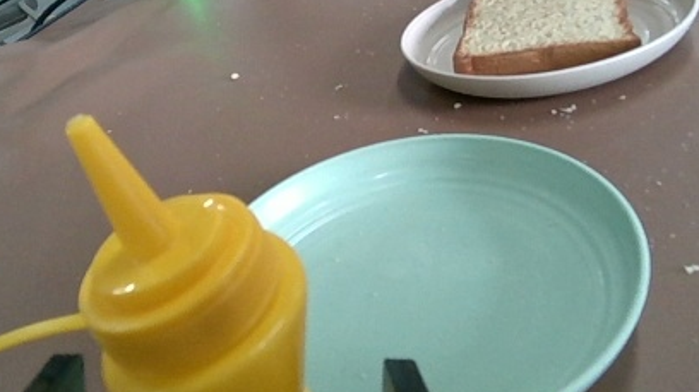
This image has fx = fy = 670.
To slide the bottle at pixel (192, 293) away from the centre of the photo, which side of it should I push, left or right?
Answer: right
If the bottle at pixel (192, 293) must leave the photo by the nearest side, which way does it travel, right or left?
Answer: left
